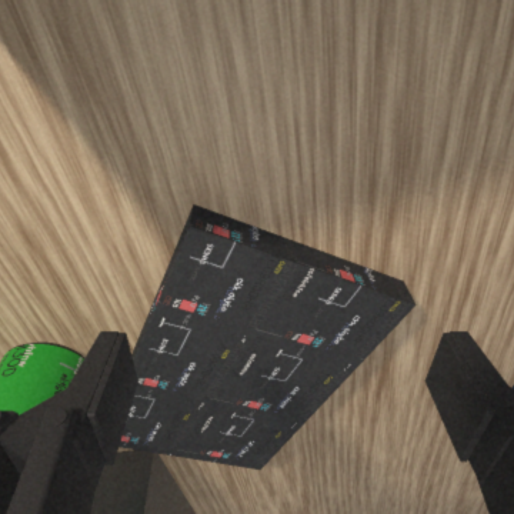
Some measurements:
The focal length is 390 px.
(1) Camera-to-box at x=250, y=341 range in m?
Solution: 0.206
(2) Camera-to-point at x=486, y=189 range in m?
Solution: 0.182
(3) Camera-to-point at x=261, y=490 range in m?
Solution: 0.362
(4) Camera-to-point at x=56, y=199 range in m?
Solution: 0.173
(5) To get my fingers lined up with the box at x=250, y=341, which way and how far do I move sideways in m?
Solution: 0.012 left
